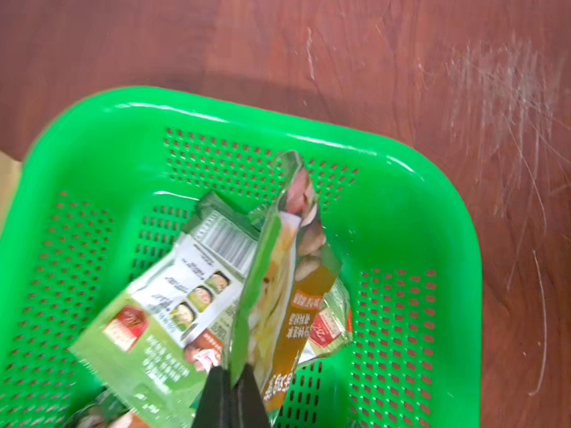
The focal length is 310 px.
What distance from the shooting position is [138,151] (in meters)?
0.197

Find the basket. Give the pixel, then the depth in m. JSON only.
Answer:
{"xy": [111, 107], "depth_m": 0.162}

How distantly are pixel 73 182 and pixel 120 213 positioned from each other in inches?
2.28

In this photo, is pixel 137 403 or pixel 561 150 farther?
pixel 561 150

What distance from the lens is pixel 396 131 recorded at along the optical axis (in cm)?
31.9

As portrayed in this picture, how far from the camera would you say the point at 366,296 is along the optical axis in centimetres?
26.5

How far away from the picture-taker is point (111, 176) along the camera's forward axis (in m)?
0.197

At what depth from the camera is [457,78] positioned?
34.6cm

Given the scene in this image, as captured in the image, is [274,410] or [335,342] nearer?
[274,410]

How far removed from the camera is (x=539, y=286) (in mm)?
320

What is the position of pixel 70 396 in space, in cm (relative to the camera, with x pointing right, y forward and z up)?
(-15.5, 20.0, -12.3)

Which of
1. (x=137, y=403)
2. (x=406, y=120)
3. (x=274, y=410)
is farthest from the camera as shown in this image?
(x=406, y=120)

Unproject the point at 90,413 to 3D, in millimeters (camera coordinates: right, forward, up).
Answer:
(-142, 204, -135)

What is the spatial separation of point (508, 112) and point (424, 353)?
26.6 cm

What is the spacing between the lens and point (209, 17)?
300 millimetres

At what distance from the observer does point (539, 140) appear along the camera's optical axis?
1.155 feet

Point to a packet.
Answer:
(282, 272)

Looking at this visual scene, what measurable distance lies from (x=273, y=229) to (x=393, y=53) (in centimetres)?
31.0

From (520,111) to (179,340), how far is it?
0.384 m
